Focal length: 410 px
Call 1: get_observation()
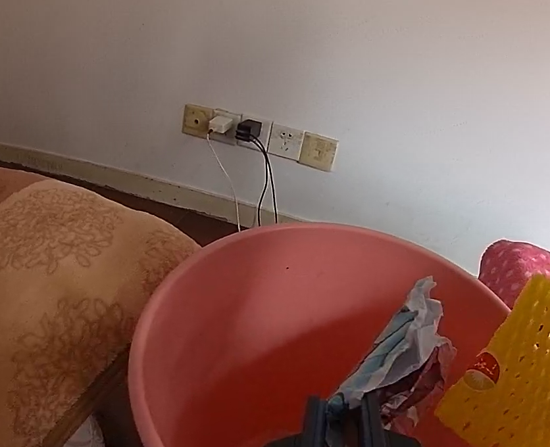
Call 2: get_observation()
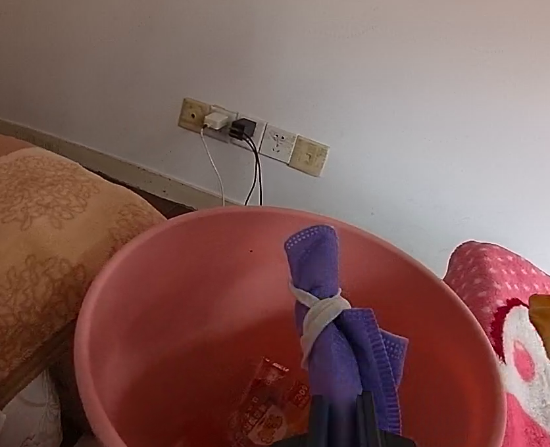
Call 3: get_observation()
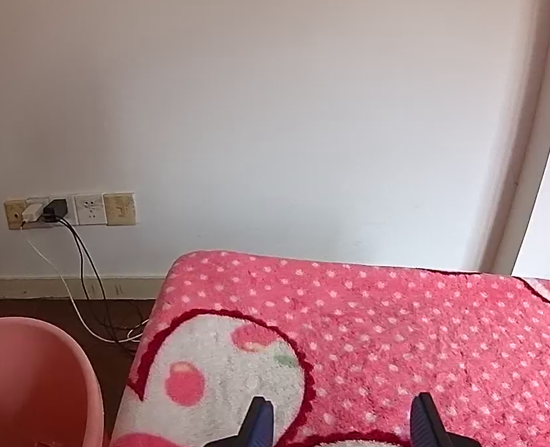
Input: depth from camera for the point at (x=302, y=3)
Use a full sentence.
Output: The distance between the lens and the point at (x=302, y=3) is 78.5 centimeters.
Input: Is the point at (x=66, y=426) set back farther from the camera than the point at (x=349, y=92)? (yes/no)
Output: no
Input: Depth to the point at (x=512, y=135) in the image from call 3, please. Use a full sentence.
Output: The camera is separated from the point at (x=512, y=135) in the image from call 3 by 87.9 centimeters.
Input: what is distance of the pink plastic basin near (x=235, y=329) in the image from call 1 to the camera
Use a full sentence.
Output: The depth of the pink plastic basin near (x=235, y=329) in the image from call 1 is 26.8 centimeters.
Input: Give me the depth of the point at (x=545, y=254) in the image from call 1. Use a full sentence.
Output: The point at (x=545, y=254) in the image from call 1 sits 32.0 centimeters from the camera.
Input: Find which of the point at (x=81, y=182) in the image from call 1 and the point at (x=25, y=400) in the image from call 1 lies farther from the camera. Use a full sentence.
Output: Measured from the camera, the farther of the point at (x=81, y=182) in the image from call 1 and the point at (x=25, y=400) in the image from call 1 is the point at (x=81, y=182) in the image from call 1.
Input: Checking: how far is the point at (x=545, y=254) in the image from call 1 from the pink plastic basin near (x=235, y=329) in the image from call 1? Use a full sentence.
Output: The estimated distance from the pink plastic basin near (x=235, y=329) in the image from call 1 to the point at (x=545, y=254) in the image from call 1 is 28.9 centimeters.
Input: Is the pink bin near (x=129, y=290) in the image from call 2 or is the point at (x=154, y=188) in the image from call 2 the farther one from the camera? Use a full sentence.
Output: Between the pink bin near (x=129, y=290) in the image from call 2 and the point at (x=154, y=188) in the image from call 2, the more distant from the lens is the point at (x=154, y=188) in the image from call 2.
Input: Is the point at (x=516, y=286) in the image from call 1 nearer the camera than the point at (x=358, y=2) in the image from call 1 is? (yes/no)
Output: yes
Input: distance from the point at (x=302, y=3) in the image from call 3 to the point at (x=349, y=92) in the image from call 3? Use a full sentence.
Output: The straight-line distance between the point at (x=302, y=3) in the image from call 3 and the point at (x=349, y=92) in the image from call 3 is 23.1 centimeters.
